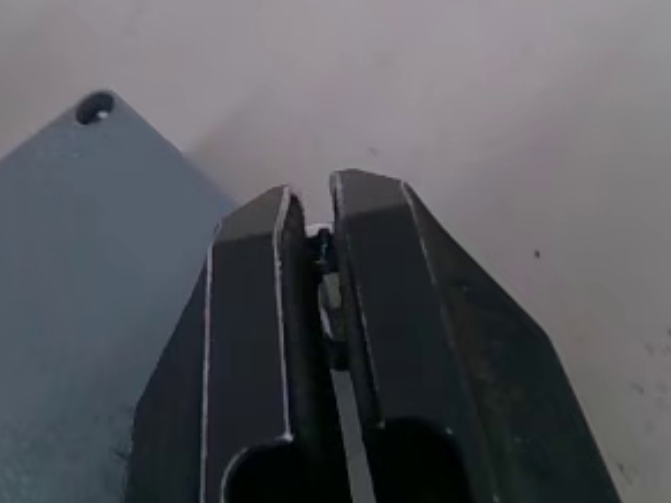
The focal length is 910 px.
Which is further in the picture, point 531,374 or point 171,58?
point 171,58

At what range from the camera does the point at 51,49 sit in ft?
0.761

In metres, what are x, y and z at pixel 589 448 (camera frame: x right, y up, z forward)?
(0.017, -0.013, 0.066)

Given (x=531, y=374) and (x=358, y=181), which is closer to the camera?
(x=531, y=374)

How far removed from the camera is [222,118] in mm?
210

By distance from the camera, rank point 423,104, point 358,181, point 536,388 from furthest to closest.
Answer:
1. point 423,104
2. point 358,181
3. point 536,388

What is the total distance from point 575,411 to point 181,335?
0.106 feet

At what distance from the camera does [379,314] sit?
0.073 meters

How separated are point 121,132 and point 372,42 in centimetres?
9.7

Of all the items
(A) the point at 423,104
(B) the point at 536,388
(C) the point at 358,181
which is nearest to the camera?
(B) the point at 536,388

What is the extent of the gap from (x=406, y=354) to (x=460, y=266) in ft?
0.040

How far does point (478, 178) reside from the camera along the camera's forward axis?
194mm

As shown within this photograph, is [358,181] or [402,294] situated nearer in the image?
[402,294]

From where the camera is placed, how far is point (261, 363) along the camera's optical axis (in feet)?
0.232

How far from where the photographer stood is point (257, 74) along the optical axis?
0.216 metres

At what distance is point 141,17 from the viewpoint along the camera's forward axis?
0.234 m

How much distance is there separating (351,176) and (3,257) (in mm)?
52

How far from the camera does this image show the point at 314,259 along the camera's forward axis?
99 millimetres

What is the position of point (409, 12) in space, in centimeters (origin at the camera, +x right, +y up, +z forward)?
(1.8, 6.0, 22.3)

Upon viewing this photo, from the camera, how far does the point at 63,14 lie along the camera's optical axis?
239 mm

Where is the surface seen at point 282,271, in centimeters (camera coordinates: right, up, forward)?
(-0.5, -0.2, 8.4)
